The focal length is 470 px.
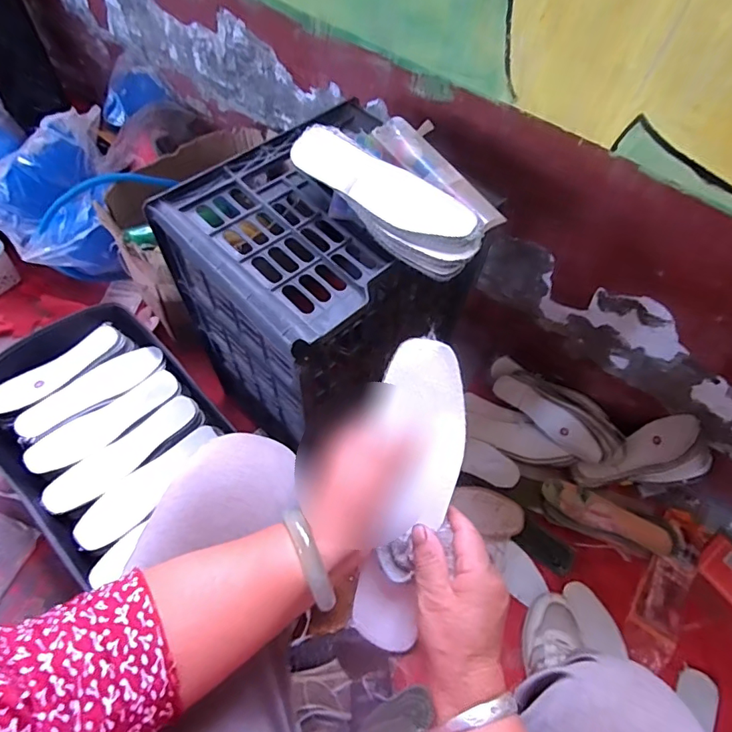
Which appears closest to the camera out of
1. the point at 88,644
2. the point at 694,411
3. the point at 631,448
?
the point at 88,644

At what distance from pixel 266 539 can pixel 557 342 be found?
700 mm

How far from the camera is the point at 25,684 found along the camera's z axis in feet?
0.848

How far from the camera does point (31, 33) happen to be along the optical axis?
125.9cm

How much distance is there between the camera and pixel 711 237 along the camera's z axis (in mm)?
578

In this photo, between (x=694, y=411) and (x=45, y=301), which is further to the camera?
(x=45, y=301)

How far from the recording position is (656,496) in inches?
35.01

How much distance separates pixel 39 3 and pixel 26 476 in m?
1.283

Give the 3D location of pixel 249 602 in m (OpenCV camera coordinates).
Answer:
(-0.074, 0.150, 0.301)

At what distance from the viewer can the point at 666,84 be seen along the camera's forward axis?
509mm

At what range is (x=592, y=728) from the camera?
0.322 meters

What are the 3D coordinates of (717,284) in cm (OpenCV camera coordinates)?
(45.0, -10.4, 60.8)

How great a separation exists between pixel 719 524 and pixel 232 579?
947 millimetres

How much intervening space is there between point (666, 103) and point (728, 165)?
0.097 m

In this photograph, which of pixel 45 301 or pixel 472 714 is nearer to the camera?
pixel 472 714

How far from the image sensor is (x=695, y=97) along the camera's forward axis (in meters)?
0.501

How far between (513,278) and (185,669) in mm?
738

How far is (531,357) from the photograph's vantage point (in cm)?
93.3

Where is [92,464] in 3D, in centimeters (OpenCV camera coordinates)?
(-41.1, 14.7, 71.2)

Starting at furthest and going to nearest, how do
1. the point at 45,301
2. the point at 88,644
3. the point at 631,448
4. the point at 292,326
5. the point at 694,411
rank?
1. the point at 45,301
2. the point at 631,448
3. the point at 694,411
4. the point at 292,326
5. the point at 88,644

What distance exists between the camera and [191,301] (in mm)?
675

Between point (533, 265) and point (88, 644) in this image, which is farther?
point (533, 265)

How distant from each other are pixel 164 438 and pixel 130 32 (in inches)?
37.32
